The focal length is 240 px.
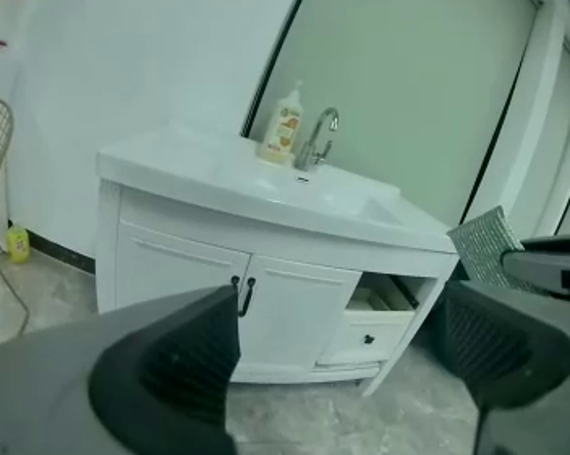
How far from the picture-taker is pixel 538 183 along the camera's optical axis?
4.151ft

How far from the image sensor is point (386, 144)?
1.059 metres

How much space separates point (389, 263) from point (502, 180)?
1221 mm

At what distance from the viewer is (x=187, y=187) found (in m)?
0.437

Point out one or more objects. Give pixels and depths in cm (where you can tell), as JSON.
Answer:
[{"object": "faucet", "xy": [319, 140]}, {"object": "soap bottle", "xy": [289, 127], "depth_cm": 78.5}]

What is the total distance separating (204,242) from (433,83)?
1238 millimetres

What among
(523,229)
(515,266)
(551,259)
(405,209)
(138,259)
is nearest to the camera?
(551,259)

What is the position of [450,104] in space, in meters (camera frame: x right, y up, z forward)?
(0.879, 0.633, 0.990)

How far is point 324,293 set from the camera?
2.086 feet

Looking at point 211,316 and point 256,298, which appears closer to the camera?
point 211,316

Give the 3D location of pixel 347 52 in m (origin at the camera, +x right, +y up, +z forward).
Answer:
(0.243, 0.745, 0.845)

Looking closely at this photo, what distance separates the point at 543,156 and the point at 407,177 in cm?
131.0

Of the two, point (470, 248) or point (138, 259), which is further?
point (138, 259)

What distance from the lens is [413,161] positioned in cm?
111.7

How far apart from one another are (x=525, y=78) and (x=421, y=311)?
162.4 cm

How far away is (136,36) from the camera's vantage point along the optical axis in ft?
2.186

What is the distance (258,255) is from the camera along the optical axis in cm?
55.1

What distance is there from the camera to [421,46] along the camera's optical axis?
839mm
